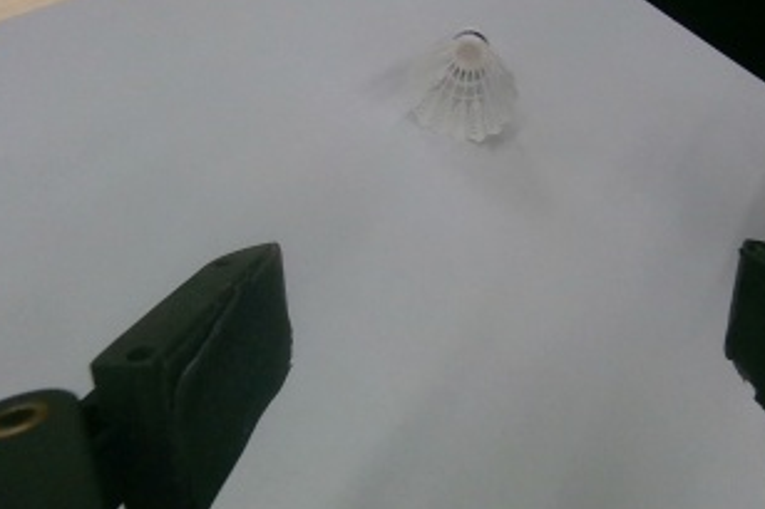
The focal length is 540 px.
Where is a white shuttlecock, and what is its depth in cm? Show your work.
Position in the image: (463, 80)
Edges: (422, 122), (503, 65)
Size in pixels = sqrt((503 - 422)**2 + (122 - 65)**2) = 99 px
True size ~ 6.2 cm
Depth = focal length * true size / size in pixels = 540 * 6.2 / 99 = 33.8 cm
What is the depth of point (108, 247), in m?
0.240
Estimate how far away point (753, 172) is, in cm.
38.6
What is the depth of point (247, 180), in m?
0.275
